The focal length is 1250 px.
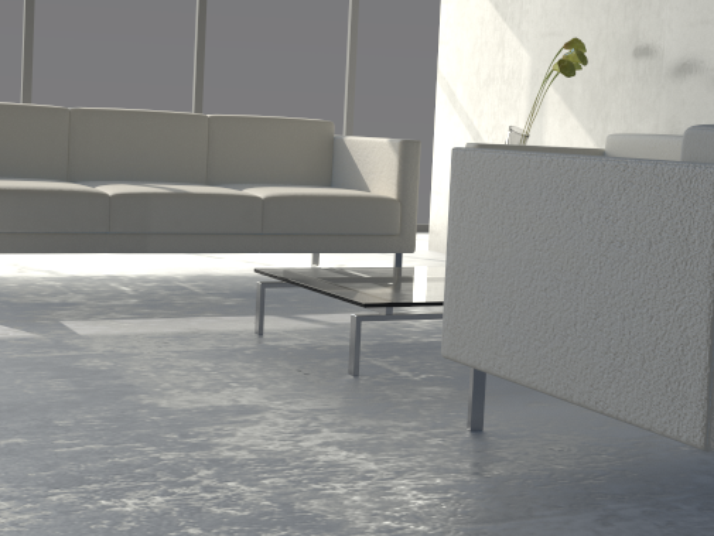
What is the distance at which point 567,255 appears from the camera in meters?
2.22

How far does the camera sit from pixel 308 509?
2064mm

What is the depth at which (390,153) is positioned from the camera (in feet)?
16.0

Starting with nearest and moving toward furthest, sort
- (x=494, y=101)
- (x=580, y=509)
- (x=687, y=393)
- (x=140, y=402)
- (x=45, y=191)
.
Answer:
(x=687, y=393) < (x=580, y=509) < (x=140, y=402) < (x=45, y=191) < (x=494, y=101)

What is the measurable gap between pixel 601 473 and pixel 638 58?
3101 mm

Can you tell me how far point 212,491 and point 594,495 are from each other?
0.67m

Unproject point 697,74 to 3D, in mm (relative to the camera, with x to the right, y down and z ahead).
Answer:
(1320, -750, 4813)

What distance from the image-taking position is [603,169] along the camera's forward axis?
6.99 ft

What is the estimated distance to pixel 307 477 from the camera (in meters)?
2.25

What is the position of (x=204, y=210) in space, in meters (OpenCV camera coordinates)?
(-0.54, -0.21, 4.46)

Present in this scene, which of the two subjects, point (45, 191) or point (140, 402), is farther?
point (45, 191)

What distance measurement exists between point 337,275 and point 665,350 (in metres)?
1.79

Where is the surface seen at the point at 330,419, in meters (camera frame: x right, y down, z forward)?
(-0.06, 0.32, 2.70)

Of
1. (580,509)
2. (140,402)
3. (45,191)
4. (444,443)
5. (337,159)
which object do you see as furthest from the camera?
(337,159)

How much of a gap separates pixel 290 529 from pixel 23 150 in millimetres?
3135

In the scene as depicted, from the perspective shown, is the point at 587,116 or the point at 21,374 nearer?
the point at 21,374

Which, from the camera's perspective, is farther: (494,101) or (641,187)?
(494,101)

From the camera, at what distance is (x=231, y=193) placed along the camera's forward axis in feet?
14.9

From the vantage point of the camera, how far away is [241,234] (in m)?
4.56

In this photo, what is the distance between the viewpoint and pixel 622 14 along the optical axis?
521 centimetres

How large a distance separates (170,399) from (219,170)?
2.40 metres

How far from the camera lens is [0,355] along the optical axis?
323 cm

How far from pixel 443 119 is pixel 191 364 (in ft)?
11.7
